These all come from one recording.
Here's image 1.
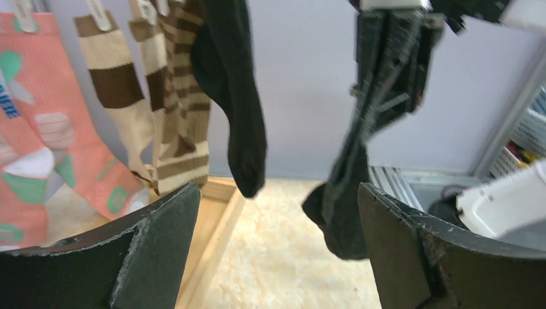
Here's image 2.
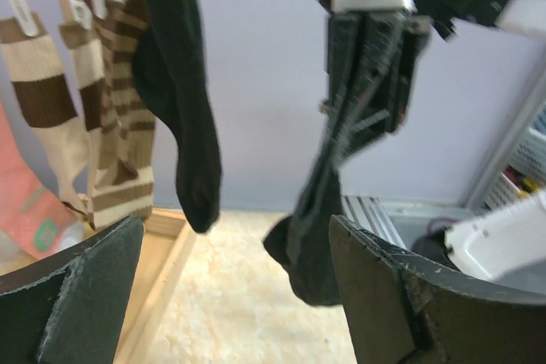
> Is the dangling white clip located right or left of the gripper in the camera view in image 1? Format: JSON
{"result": "left"}
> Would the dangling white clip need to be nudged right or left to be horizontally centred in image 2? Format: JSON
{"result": "right"}
